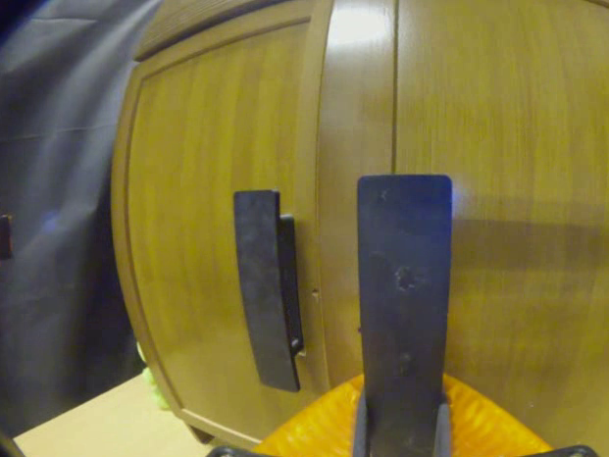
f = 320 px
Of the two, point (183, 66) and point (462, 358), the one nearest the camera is point (462, 358).
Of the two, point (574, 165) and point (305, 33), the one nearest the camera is point (574, 165).
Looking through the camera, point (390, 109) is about 148 mm away.
